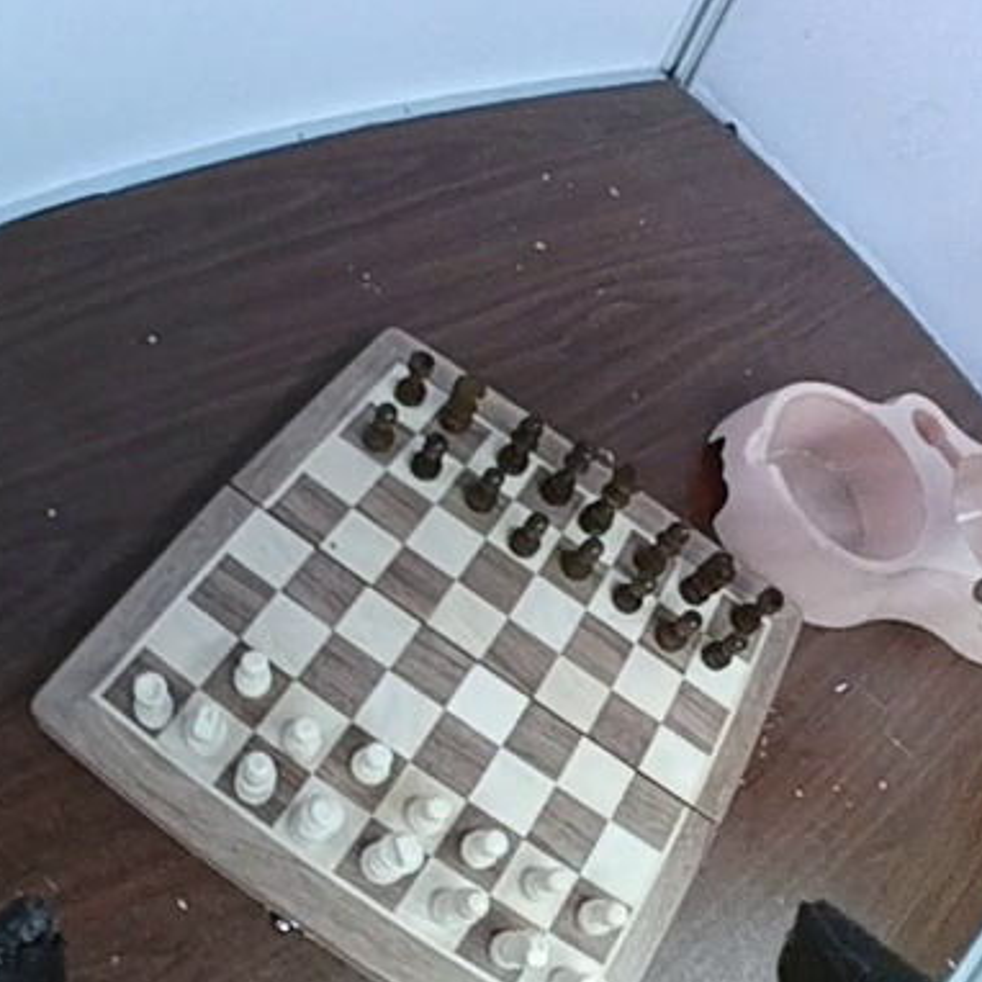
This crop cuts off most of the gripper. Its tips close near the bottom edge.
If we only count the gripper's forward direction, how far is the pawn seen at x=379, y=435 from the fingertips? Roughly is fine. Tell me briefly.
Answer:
Still 349 millimetres.
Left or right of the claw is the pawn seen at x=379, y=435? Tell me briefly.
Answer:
From what I can see, left.
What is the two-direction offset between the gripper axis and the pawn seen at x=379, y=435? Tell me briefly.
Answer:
It's 24 millimetres left and 56 millimetres down.
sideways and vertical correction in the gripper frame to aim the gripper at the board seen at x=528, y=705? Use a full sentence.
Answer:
It's 48 millimetres right and 154 millimetres down in the gripper's frame.
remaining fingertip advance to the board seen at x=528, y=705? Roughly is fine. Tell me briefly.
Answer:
Around 258 millimetres forward.
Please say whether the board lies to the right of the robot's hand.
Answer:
Yes.
